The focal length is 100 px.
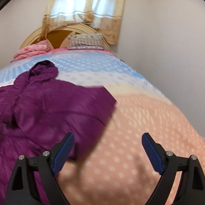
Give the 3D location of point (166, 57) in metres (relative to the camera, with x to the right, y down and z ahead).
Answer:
(0.873, -0.639, 1.019)

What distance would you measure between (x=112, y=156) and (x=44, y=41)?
1.825 m

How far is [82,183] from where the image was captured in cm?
10.4

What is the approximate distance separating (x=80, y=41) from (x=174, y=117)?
1.500 metres

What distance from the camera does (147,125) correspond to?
218mm

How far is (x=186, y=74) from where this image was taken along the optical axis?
0.773m

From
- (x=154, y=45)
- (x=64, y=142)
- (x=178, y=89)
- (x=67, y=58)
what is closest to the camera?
(x=64, y=142)

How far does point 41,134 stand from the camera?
0.139 meters

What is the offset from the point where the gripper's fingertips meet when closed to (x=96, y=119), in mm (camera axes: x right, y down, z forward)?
(-18, -12, 53)

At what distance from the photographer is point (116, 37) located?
1.452m

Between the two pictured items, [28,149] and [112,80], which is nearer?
[28,149]

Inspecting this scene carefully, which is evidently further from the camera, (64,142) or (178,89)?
(178,89)

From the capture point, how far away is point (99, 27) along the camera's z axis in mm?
1349

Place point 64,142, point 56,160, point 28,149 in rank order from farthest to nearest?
1. point 28,149
2. point 64,142
3. point 56,160

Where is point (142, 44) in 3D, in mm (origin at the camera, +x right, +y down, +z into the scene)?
(743, -1106, 1485)

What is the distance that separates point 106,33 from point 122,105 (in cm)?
168.4

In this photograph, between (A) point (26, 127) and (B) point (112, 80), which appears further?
(B) point (112, 80)

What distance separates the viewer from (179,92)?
918 millimetres

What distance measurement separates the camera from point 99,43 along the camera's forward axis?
4.366 ft

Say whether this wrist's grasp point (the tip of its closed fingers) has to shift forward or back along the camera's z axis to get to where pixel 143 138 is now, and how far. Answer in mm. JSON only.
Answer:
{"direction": "back", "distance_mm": 26}

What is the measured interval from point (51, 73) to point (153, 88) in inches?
20.63

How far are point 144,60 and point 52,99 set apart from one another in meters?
1.754

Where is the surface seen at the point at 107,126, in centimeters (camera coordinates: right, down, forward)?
(1.2, 5.3, 20.6)

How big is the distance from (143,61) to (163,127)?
5.641 feet

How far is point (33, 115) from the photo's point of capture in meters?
0.175

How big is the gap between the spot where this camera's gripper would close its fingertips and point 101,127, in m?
0.056

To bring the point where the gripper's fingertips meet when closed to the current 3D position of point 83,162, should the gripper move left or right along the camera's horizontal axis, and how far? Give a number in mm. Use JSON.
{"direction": "left", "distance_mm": 39}
